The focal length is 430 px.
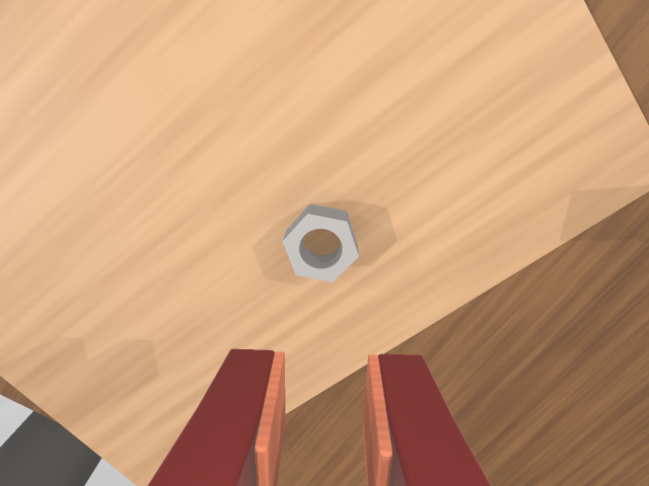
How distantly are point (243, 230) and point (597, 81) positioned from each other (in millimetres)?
141

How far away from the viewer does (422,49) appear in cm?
15.0

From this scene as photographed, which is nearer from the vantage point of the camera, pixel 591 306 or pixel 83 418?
pixel 591 306

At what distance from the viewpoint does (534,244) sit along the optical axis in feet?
0.571

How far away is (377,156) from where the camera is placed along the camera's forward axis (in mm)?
164

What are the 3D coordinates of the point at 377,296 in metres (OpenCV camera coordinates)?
(0.023, 0.023, 0.185)

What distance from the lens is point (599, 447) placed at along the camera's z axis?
21.2cm

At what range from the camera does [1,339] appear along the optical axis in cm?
20.0

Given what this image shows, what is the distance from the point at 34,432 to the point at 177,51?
0.438 m

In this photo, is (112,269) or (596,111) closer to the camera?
(596,111)

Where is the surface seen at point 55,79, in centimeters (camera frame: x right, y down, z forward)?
(-9.8, -6.0, 15.8)

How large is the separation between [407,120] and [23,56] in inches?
5.53

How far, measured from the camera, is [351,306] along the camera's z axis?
0.614 feet

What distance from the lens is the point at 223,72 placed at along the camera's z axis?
0.155 meters

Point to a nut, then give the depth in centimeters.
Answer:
(315,261), 17.2 centimeters

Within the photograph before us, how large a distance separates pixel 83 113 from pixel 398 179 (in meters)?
0.121

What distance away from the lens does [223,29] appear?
0.150 m

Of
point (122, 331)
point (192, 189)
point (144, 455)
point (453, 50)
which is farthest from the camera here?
point (144, 455)
